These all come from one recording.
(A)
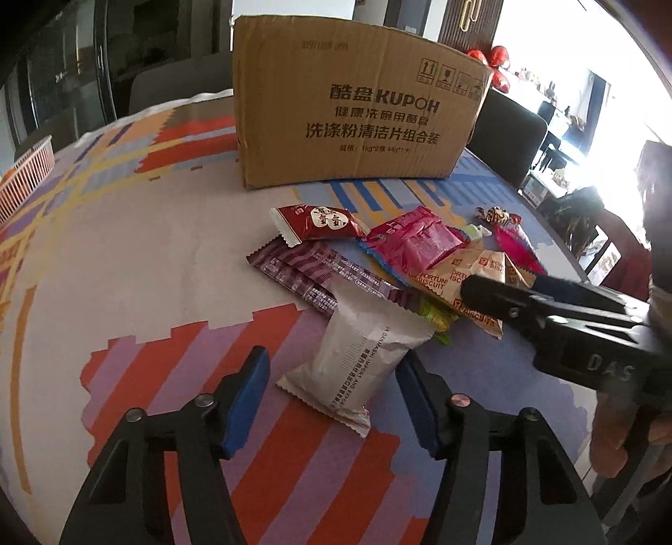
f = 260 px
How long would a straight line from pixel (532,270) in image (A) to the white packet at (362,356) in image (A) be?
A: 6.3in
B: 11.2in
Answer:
A
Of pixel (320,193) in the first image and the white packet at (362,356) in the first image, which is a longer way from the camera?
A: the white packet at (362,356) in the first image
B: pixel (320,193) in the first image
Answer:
B
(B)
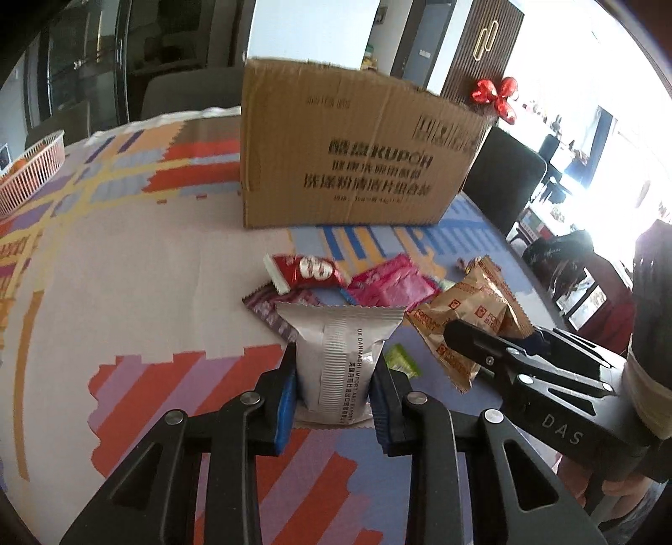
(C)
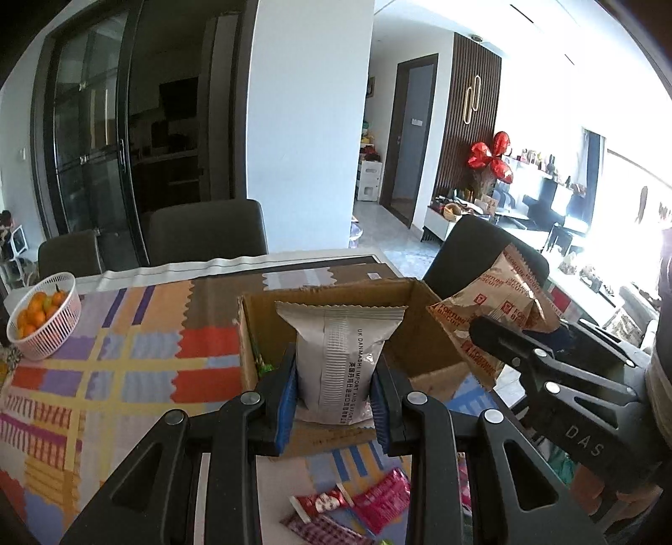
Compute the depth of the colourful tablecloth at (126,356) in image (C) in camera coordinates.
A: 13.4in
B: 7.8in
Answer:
A
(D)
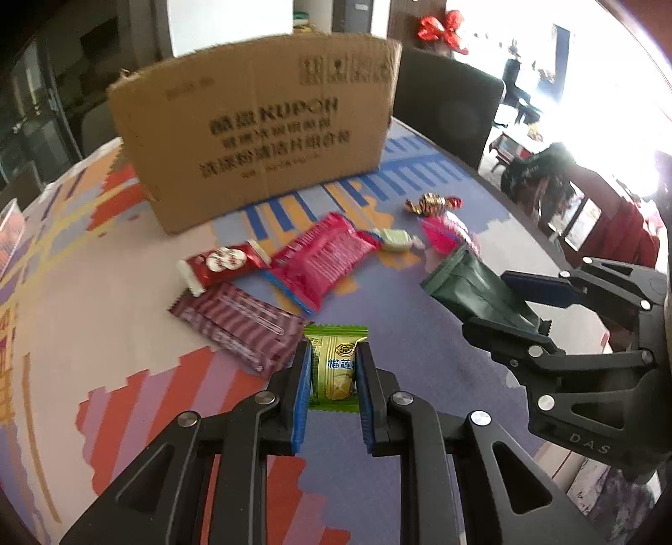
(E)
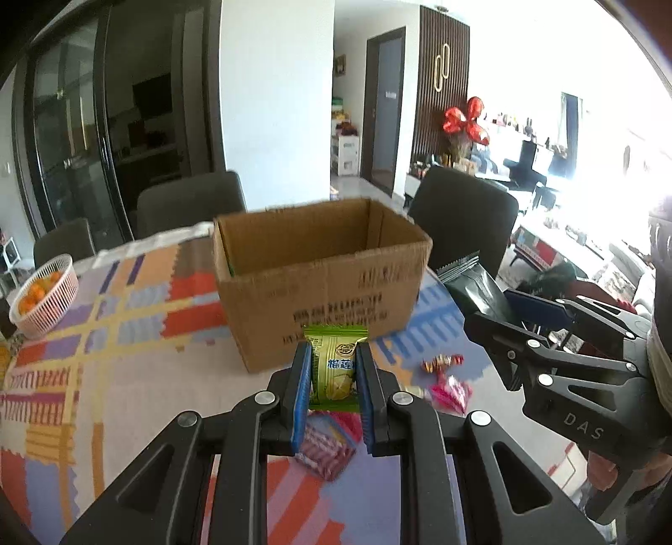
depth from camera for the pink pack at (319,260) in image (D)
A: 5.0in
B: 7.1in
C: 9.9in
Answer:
B
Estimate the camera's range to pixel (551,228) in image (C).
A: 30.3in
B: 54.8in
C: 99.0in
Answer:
C
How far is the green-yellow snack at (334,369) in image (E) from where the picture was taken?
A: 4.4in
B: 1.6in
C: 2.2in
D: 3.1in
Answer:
A
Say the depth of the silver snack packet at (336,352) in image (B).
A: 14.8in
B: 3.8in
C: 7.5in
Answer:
B
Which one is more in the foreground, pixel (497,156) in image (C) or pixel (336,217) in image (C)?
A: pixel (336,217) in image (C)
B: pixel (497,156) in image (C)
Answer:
A
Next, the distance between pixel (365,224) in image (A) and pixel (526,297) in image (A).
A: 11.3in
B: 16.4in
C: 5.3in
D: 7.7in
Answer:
C
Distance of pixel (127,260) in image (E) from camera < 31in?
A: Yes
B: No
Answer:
A
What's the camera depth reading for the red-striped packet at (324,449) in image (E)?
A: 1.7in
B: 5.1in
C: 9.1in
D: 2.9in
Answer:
C
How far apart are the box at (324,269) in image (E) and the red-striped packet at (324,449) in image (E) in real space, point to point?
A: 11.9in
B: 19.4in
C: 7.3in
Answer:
C
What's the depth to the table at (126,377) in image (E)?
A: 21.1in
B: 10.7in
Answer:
B
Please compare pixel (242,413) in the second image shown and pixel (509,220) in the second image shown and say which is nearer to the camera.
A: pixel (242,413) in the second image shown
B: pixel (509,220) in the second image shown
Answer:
A
